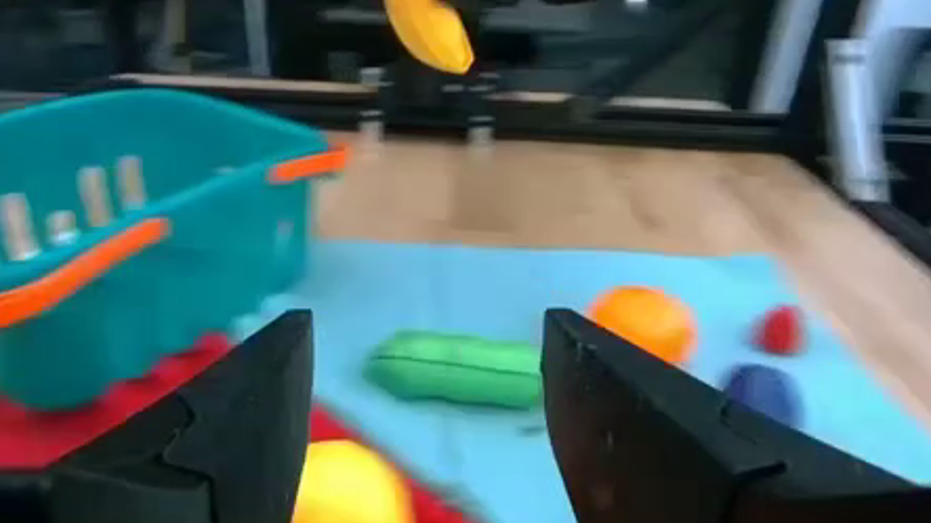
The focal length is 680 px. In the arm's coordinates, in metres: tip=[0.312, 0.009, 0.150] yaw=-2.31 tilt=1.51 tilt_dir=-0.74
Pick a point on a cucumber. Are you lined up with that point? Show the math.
Cucumber: at (457, 364)
Going straight down, the gripper lands: below the image
Gap right in the image ≈ 0.036 m
Gap up in the image ≈ 0.173 m
Image right, in the arm's axes = (cos(yaw), sin(yaw)) = (cos(-2.31), sin(-2.31)) = (-0.674, -0.739)
Image up, in the arm's axes = (-sin(yaw), cos(yaw)) = (0.739, -0.674)
Move = gap right × image right + gap up × image up = 0.036 × (-0.674, -0.739) + 0.173 × (0.739, -0.674) = (0.104, -0.143) m
Goal = tip + move = (0.312, 0.009) + (0.104, -0.143) = (0.416, -0.134) m
Distance to move = √(0.104² + (-0.143)²) = 0.177 m
Lined up (within 0.02 m)? 0.177 ≥ 0.02, so no
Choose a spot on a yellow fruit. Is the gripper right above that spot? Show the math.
Yellow fruit: at (345, 511)
Going straight down, the gripper lands: below the image
Gap right in the image ≈ -0.014 m
Gap up in the image ≈ 0.081 m
Image right, in the arm's axes = (cos(yaw), sin(yaw)) = (cos(-2.31), sin(-2.31)) = (-0.674, -0.739)
Image up, in the arm's axes = (-sin(yaw), cos(yaw)) = (0.739, -0.674)
Move = gap right × image right + gap up × image up = -0.014 × (-0.674, -0.739) + 0.081 × (0.739, -0.674) = (0.069, -0.044) m
Goal = tip + move = (0.312, 0.009) + (0.069, -0.044) = (0.381, -0.035) m
Distance to move = √(0.069² + (-0.044)²) = 0.082 m
Lined up (within 0.02 m)? 0.082 ≥ 0.02, so no
